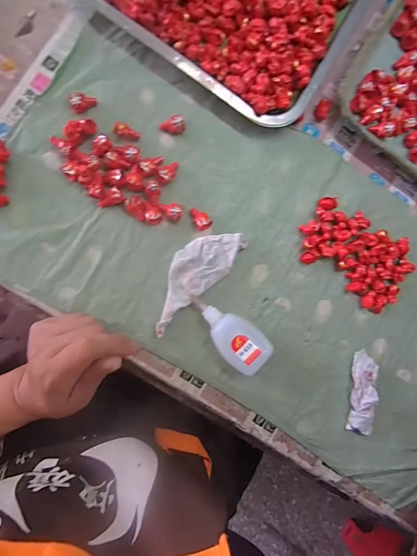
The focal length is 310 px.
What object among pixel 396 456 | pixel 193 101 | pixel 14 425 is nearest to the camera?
pixel 14 425

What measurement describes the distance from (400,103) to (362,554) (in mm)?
1528

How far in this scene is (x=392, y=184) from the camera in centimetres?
36.0

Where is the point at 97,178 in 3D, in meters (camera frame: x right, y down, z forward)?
(-0.109, -0.097, 0.301)

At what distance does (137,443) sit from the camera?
12.29 inches

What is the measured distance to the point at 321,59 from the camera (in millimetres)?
323

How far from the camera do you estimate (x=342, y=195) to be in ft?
1.147

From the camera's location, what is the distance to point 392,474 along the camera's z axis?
35.8cm

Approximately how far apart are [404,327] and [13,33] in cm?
51.9

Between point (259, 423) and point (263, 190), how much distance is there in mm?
255

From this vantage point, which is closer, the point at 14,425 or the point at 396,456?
the point at 14,425

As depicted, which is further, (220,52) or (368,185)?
(368,185)

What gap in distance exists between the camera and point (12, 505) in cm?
22.2

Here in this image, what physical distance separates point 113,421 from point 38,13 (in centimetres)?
49.5

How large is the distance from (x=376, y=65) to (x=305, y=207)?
182 mm

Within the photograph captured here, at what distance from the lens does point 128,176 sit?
30.8 cm

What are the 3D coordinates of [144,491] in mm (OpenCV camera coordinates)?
(-55, 184, 266)

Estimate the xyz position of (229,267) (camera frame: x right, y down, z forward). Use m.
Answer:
(0.022, -0.011, 0.327)

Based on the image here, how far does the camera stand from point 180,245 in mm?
326

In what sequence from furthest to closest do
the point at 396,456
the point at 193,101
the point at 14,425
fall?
the point at 396,456, the point at 193,101, the point at 14,425

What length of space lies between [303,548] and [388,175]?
55.41 inches

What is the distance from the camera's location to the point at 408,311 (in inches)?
14.34
